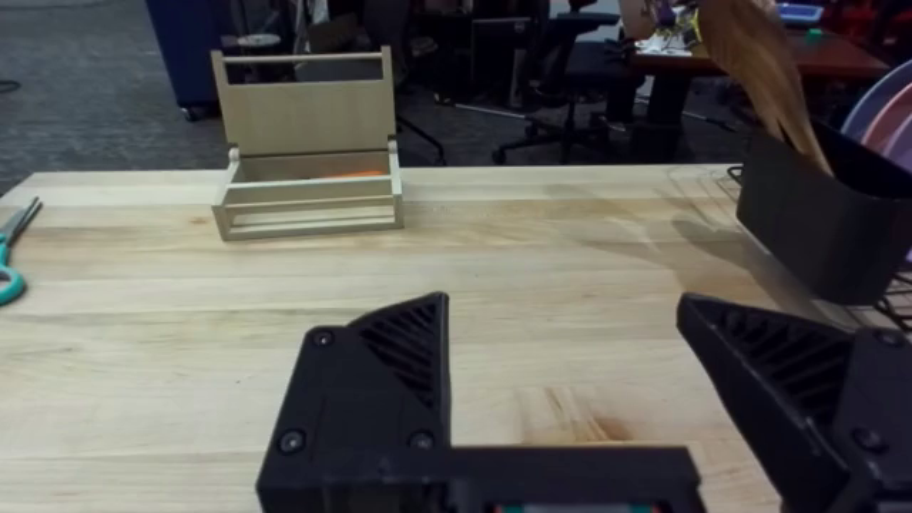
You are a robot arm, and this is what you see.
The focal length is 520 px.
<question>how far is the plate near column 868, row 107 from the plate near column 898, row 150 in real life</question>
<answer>~49 millimeters</answer>
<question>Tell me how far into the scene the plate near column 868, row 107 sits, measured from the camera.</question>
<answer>~475 millimeters</answer>
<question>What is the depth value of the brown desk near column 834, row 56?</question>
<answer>~1535 millimeters</answer>
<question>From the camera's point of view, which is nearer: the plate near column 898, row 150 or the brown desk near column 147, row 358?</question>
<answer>the brown desk</answer>
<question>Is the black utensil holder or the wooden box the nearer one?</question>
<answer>the black utensil holder</answer>
